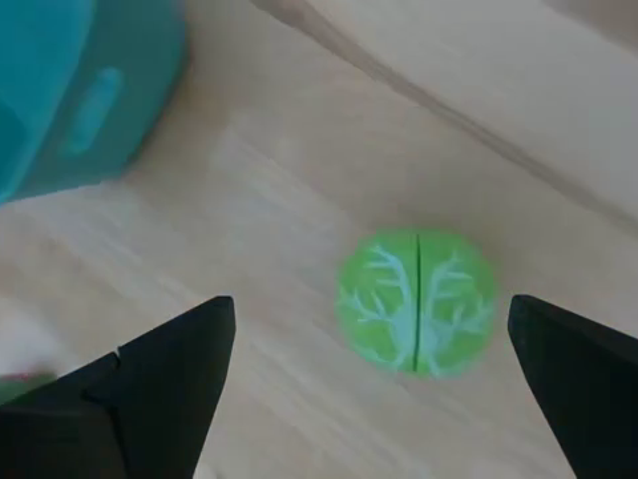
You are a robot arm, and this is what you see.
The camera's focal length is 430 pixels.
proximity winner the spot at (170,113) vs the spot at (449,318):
The spot at (449,318)
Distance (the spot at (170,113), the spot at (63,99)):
5.4 centimeters
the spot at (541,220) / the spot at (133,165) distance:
16.4 centimeters
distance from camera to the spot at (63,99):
12.9 centimeters
